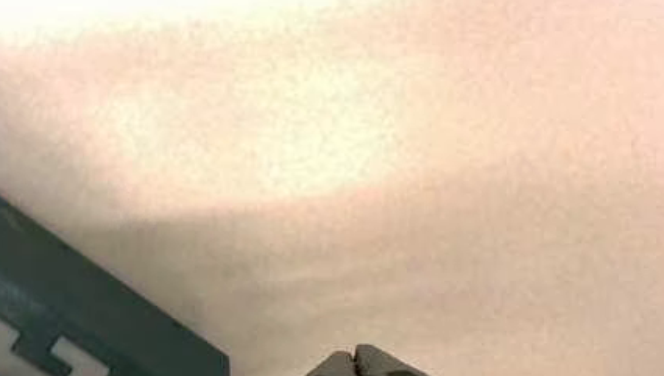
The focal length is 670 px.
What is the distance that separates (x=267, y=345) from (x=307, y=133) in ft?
0.29

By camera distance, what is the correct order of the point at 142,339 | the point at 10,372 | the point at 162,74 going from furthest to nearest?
1. the point at 162,74
2. the point at 142,339
3. the point at 10,372

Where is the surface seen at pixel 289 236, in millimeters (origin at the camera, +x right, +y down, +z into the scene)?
(-18, 20, 272)

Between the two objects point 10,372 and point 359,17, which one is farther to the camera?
point 359,17

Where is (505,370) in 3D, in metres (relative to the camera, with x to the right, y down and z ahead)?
(0.076, 0.080, 0.286)

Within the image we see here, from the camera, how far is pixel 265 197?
0.887 ft

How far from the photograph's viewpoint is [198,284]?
0.873 feet

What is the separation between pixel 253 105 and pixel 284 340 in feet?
0.32

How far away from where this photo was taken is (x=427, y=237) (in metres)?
0.28

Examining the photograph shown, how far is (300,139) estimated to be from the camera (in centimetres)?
27.3

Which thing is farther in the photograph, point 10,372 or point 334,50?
point 334,50

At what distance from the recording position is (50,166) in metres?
0.26

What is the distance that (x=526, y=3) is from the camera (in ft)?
0.94

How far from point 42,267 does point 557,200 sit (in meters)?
0.21

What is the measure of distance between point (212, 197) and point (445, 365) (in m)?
0.12

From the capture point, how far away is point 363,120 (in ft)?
0.91

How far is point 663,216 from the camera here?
11.71 inches

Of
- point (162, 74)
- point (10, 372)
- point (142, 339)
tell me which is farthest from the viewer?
point (162, 74)

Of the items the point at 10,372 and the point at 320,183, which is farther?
the point at 320,183

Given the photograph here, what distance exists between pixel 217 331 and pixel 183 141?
0.257ft

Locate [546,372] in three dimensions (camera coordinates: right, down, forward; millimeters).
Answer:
(95, 82, 289)

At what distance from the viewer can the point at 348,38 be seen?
275 millimetres

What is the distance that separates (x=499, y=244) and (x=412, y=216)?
0.133 ft
